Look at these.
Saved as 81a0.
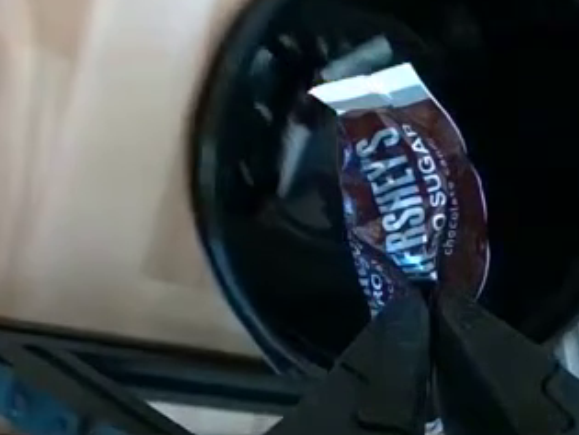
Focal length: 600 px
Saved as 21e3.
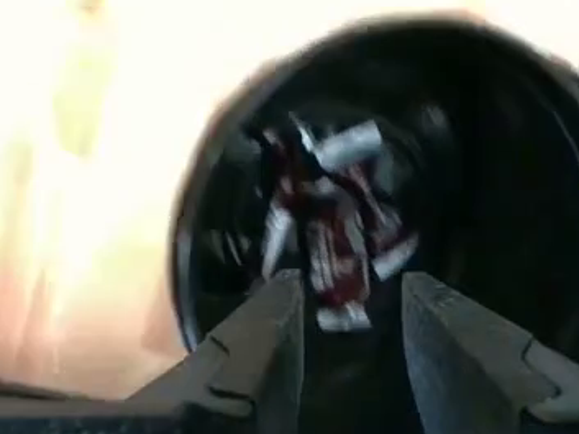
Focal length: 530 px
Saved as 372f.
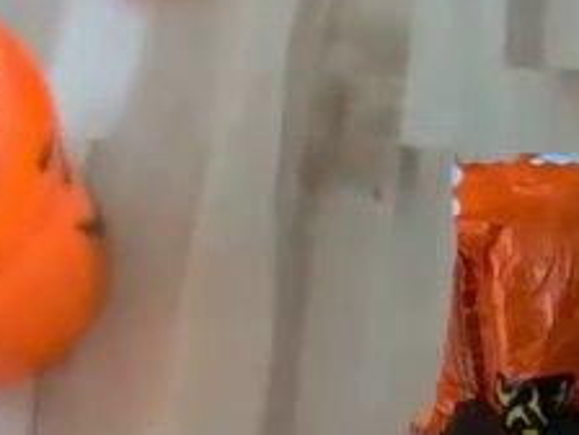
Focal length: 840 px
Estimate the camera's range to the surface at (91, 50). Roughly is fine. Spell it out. forty-four centimetres
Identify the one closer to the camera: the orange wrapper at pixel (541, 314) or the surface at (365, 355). the orange wrapper at pixel (541, 314)
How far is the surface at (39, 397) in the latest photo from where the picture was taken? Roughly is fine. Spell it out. thirty-seven centimetres
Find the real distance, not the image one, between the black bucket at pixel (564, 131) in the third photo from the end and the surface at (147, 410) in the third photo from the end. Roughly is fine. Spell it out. eighteen centimetres
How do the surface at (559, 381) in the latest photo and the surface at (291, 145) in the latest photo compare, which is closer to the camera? the surface at (559, 381) in the latest photo
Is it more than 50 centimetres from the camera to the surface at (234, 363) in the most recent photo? no
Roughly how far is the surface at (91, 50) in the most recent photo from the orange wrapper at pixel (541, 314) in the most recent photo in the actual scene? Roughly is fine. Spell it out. thirty-eight centimetres
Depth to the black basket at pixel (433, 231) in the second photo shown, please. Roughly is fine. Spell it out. twenty-five centimetres
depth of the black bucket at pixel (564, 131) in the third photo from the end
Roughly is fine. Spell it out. twenty centimetres
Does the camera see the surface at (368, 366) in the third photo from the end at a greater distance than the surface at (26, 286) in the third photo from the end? no
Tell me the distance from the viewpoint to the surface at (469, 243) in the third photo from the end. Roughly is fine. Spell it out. eleven centimetres
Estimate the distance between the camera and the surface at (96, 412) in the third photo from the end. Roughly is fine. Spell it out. twenty-two centimetres
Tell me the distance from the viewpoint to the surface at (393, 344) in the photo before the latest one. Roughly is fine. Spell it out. twenty-five centimetres
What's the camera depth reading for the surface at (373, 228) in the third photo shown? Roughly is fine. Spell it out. thirty-seven centimetres
